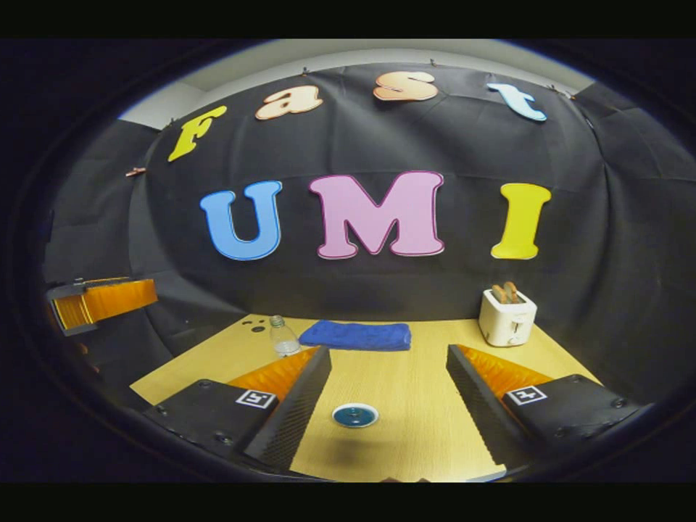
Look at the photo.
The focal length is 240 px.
In this photo, of the blue cloth located at (355, 336) and the white toaster located at (507, 317), the more distant one is the blue cloth.
In this photo, of the spot at pixel (478, 155) and the teacup located at (355, 416), the more distant one is the spot at pixel (478, 155).
In this photo, of the spot at pixel (265, 315) and the spot at pixel (247, 218), the more distant one is the spot at pixel (265, 315).
In this photo, of the spot at pixel (259, 333) and the spot at pixel (498, 314), the more distant one is the spot at pixel (259, 333).
The estimated depth of the spot at pixel (245, 293) from the camera is 33.1 inches.
The depth of the spot at pixel (413, 312) is 30.4 inches.
